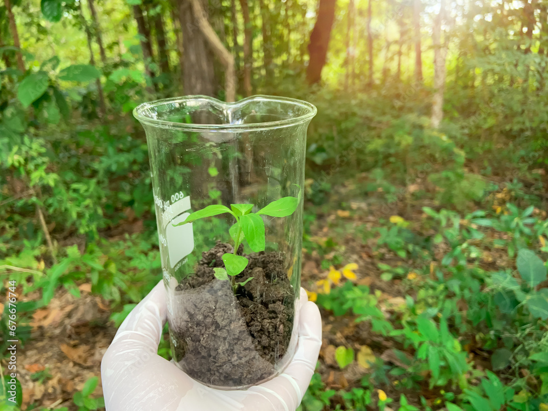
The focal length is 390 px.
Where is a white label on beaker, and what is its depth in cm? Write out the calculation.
Position in the image: (179, 233)
Endpoints: (176, 264), (182, 198)
Apparent size = √((182 − 176)² + (264 − 198)²) = 66 px
Real size ≈ 3.6 cm
Distance from the camera = focal length × real size / apparent size = 390 × 3.6 / 66 = 21.3 cm
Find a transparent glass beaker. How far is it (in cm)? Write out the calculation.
Position in the image: (199, 246)
Endpoints: (221, 102), (236, 387)
Apparent size = √((236 − 221)² + (387 − 102)²) = 285 px
Real size ≈ 15.0 cm
Distance from the camera = focal length × real size / apparent size = 390 × 15.0 / 285 = 20.5 cm
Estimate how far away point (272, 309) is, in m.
0.198
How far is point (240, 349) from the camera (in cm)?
19.3
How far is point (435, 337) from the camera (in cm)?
28.4
